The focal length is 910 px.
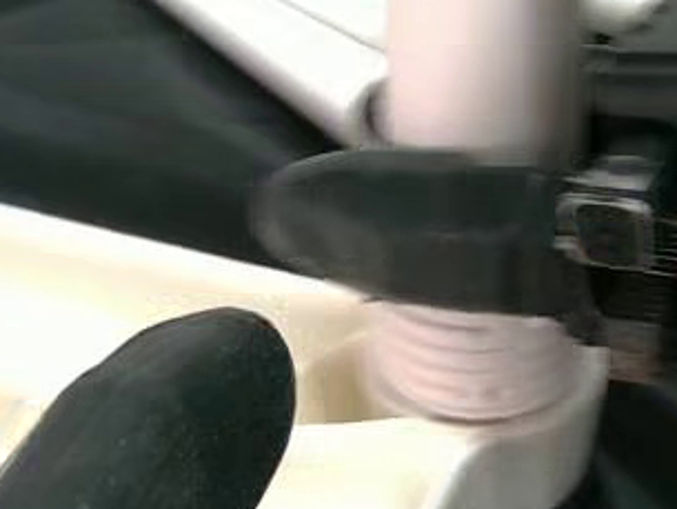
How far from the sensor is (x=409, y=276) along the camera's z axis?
0.143m

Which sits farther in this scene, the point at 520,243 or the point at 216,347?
the point at 520,243

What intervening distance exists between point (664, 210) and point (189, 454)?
75 mm

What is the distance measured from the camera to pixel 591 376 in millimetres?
175

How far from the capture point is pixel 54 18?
0.471 m

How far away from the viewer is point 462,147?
139 millimetres

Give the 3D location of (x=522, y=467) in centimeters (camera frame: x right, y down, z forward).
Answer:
(3.5, 4.1, 17.0)

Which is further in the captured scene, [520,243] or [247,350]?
[520,243]

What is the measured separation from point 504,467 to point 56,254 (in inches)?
4.49

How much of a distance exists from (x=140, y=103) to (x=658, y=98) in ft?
0.925

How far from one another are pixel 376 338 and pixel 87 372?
9.9 centimetres

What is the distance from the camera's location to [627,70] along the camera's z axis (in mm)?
126

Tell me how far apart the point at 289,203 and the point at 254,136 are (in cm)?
19.1

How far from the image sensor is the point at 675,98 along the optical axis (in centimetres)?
12.1

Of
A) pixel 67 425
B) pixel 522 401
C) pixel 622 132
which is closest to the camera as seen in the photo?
pixel 67 425

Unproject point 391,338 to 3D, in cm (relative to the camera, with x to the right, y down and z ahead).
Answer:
(1.0, 1.6, 16.8)

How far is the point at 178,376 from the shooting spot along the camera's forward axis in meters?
0.079

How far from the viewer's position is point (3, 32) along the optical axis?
46.1 centimetres

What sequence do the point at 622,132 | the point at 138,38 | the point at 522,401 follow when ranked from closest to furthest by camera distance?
the point at 622,132, the point at 522,401, the point at 138,38

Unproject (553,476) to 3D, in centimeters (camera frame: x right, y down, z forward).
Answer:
(4.3, 4.4, 17.6)

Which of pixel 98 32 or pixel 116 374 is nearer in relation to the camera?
pixel 116 374

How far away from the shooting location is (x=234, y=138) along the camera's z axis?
33.9 centimetres
